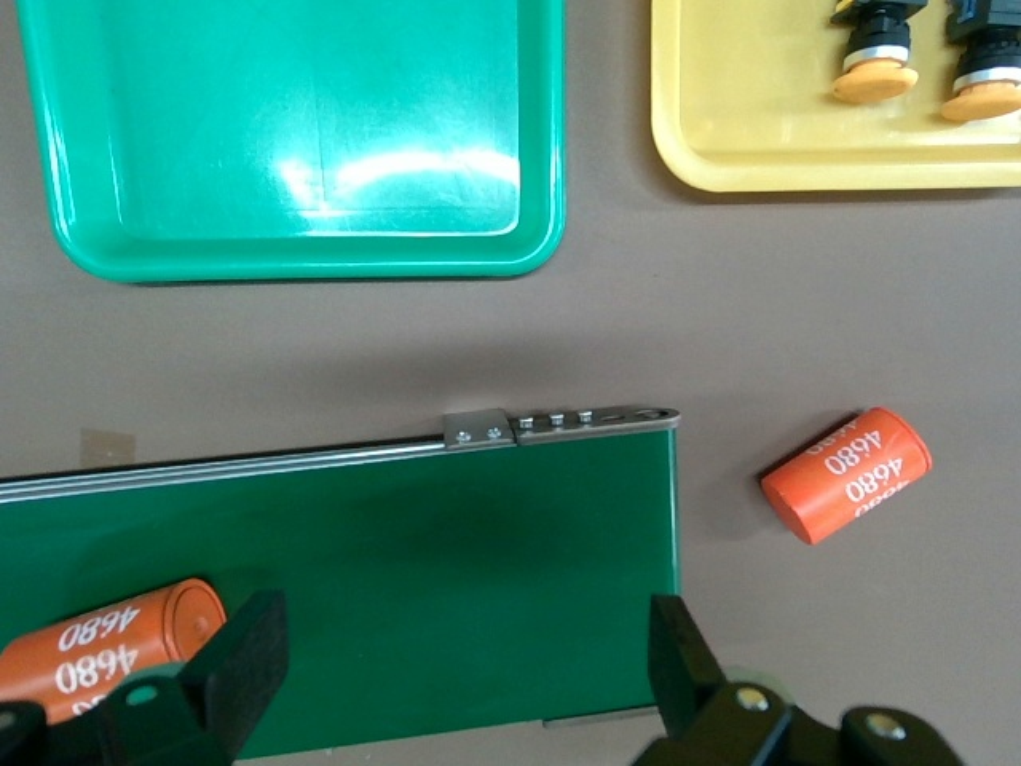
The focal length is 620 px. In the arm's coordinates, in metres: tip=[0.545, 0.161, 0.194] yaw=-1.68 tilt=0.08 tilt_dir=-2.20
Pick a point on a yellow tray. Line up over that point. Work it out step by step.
Yellow tray: at (745, 112)
Where the gripper would land: (470, 470)
Error right in the picture ≈ 0.154 m
Error up in the picture ≈ 0.180 m
Picture right, in the arm's axes = (cos(yaw), sin(yaw)) = (cos(-1.68), sin(-1.68)) = (-0.109, -0.994)
Picture up, in the arm's axes = (-sin(yaw), cos(yaw)) = (0.994, -0.109)
Move = error right × picture right + error up × picture up = 0.154 × (-0.109, -0.994) + 0.180 × (0.994, -0.109) = (0.162, -0.173) m
Goal = tip + move = (0.545, 0.161) + (0.162, -0.173) = (0.707, -0.012) m
Length of the move = √(0.162² + (-0.173)²) = 0.237 m
Lined up to begin with (within 0.02 m)? 0.237 ≥ 0.02, so no
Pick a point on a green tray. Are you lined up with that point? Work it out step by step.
Green tray: at (228, 139)
Where the gripper would land: (470, 470)
Error right in the picture ≈ -0.123 m
Error up in the picture ≈ 0.164 m
Picture right, in the arm's axes = (cos(yaw), sin(yaw)) = (cos(-1.68), sin(-1.68)) = (-0.109, -0.994)
Picture up, in the arm's axes = (-sin(yaw), cos(yaw)) = (0.994, -0.109)
Move = error right × picture right + error up × picture up = -0.123 × (-0.109, -0.994) + 0.164 × (0.994, -0.109) = (0.176, 0.104) m
Goal = tip + move = (0.545, 0.161) + (0.176, 0.104) = (0.721, 0.265) m
Length of the move = √(0.176² + 0.104²) = 0.204 m
Lined up (within 0.02 m)? 0.204 ≥ 0.02, so no
